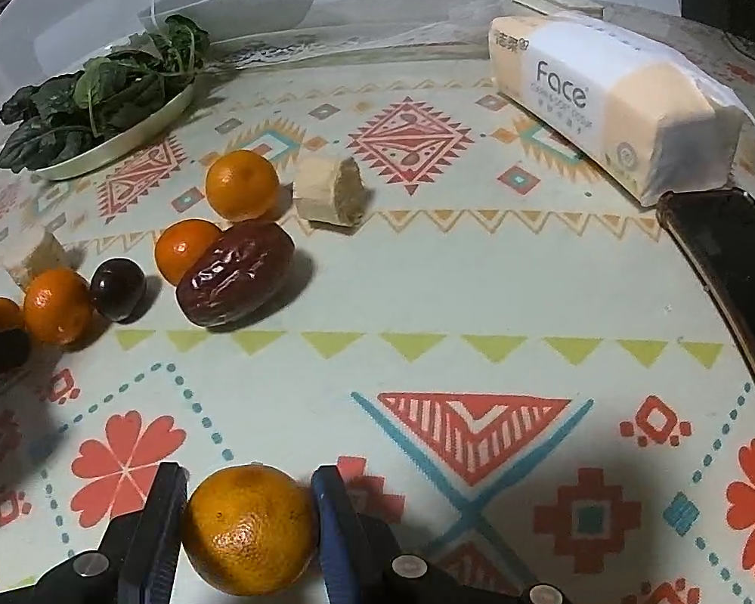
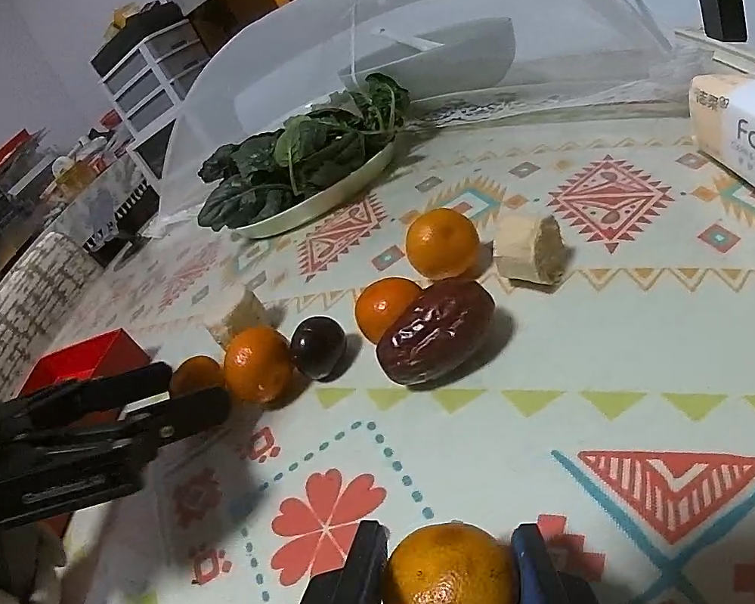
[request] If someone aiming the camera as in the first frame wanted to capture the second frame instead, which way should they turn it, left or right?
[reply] left
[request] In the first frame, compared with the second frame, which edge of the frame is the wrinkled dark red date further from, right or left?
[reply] right
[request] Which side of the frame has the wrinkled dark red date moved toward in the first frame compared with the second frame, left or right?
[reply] left
